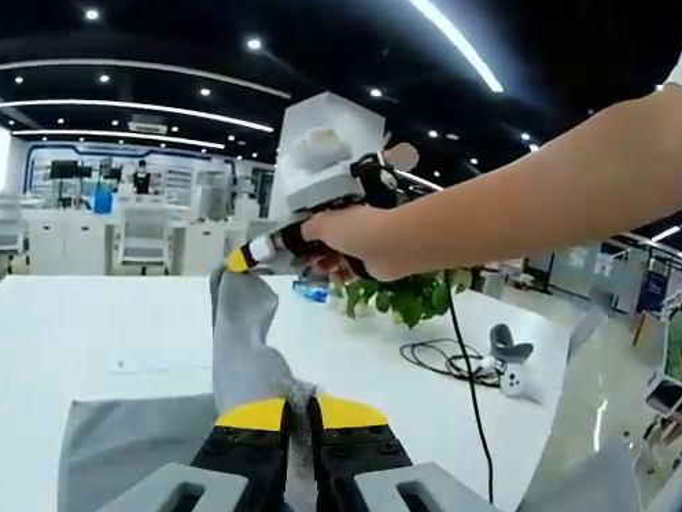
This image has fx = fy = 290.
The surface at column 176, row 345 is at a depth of 0.542 m.
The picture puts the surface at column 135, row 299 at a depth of 0.693 m.
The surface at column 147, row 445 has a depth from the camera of 0.261 m.
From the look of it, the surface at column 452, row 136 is 4.233 m from the camera.
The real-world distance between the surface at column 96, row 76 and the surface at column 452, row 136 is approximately 5.649 m.
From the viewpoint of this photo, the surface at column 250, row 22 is 2.176 m away.
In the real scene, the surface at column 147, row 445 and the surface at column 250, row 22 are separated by 3.348 m, point to point.
